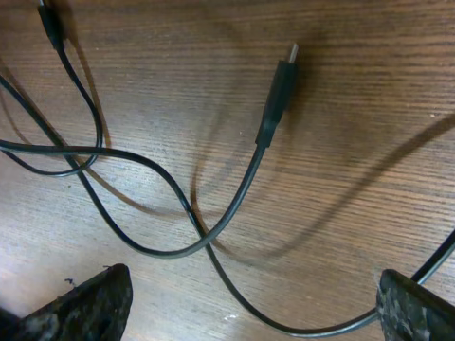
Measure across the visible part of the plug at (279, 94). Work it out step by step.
Actual size ≈ 4.2 cm
Endpoints: (264, 146), (295, 44)
Size in pixels = √((295 - 264)² + (146 - 44)²) = 107 px
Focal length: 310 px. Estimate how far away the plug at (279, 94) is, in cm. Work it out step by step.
Depth = focal length · actual size / size in pixels = 310 · 4.2 / 107 = 12.2 cm
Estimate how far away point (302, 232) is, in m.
0.150
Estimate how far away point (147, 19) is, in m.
0.143
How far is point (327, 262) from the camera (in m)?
0.150
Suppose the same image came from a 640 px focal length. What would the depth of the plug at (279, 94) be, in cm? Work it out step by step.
Depth = focal length · actual size / size in pixels = 640 · 4.2 / 107 = 25.1 cm
